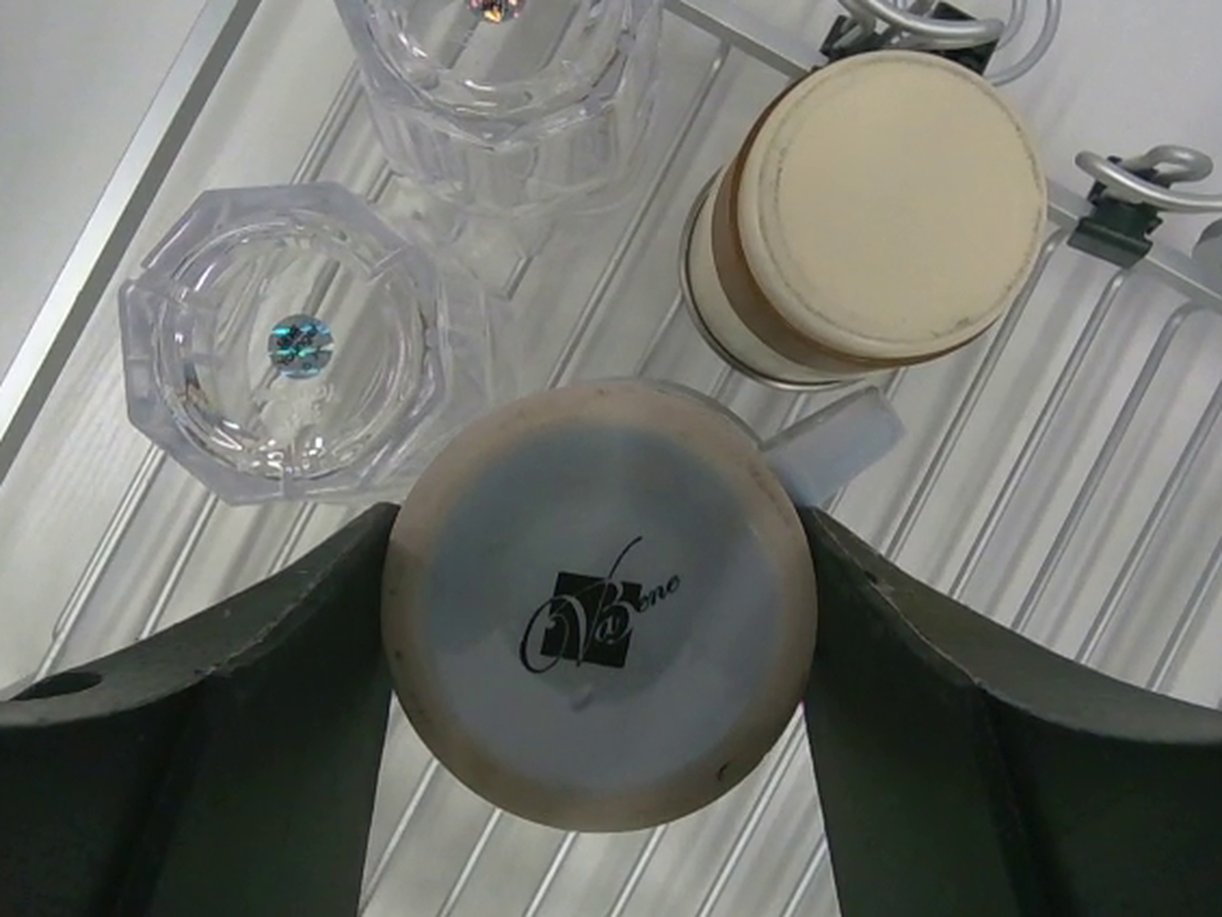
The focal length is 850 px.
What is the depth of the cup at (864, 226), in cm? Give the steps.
True span ≈ 6.4 cm
Edges: (747, 138), (992, 324)
Span in pixels = √((992 − 747)² + (324 − 138)²) = 308 px
Distance from the camera = focal length × true span / span in pixels = 850 × 6.4 / 308 = 17.7 cm
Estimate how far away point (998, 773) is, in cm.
6.4
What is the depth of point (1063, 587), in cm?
30.3
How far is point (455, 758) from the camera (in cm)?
12.2
